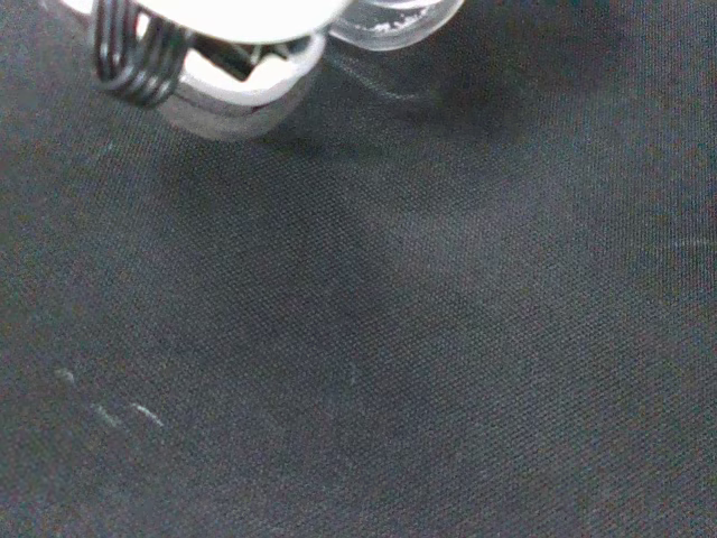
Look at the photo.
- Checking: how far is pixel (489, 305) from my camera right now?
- 5.0 inches
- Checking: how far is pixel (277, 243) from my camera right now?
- 5.0 inches
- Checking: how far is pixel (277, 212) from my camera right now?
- 5.1 inches
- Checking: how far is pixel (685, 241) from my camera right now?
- 5.3 inches
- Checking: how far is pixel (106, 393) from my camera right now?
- 4.5 inches
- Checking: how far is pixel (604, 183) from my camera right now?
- 5.4 inches
